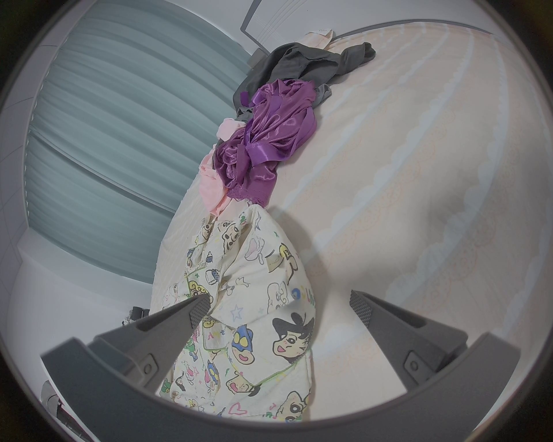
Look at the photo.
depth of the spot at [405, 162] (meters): 0.105
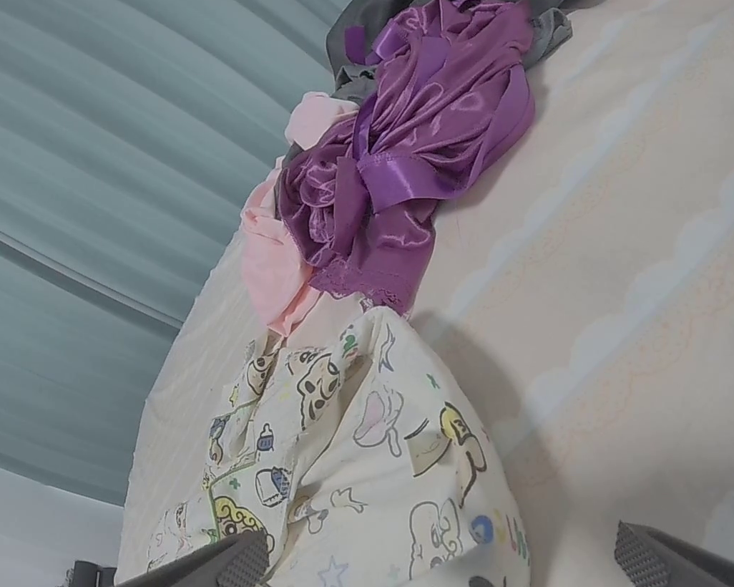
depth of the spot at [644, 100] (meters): 0.155
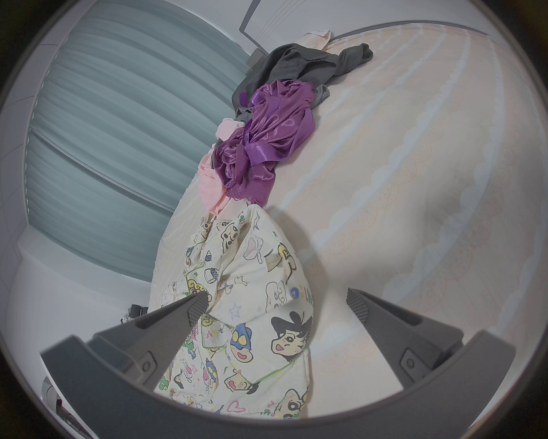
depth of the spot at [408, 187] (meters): 0.097
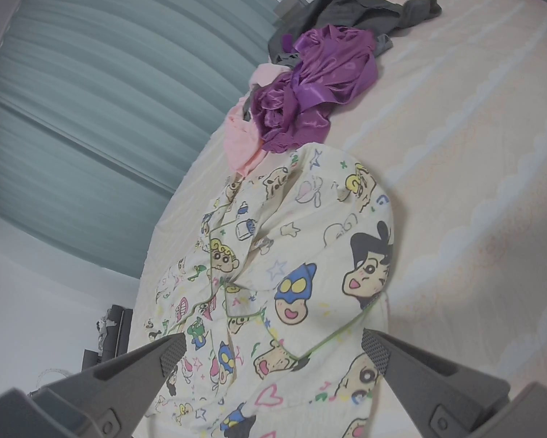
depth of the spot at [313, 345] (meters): 0.121
